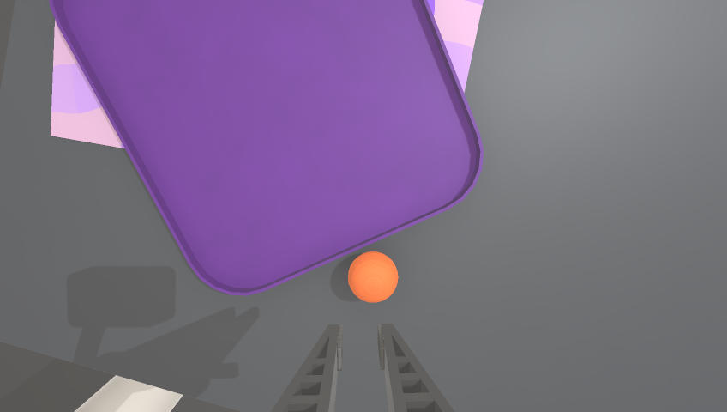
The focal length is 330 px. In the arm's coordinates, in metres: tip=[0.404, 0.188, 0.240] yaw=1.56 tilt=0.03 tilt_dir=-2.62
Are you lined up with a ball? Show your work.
Ball: pixel (373, 276)
Spot straight below the gripper: (361, 239)
Gap right in the image: about 0.008 m
Gap up in the image: about -0.020 m
Image right, in the arm's axes = (cos(yaw), sin(yaw)) = (cos(1.56), sin(1.56)) = (0.011, 1.000)
Image up, in the arm's axes = (-sin(yaw), cos(yaw)) = (-1.000, 0.011)
Move = gap right * image right + gap up * image up = 0.008 * (0.011, 1.000) + (-0.020) * (-1.000, 0.011) = (0.020, 0.008) m
Target = tip + move = (0.404, 0.188) + (0.020, 0.008) = (0.424, 0.196) m
Distance to move = sqrt(0.020^2 + 0.008^2) = 0.022 m
Lined up (within 0.02 m)? 0.022 >= 0.02, so no
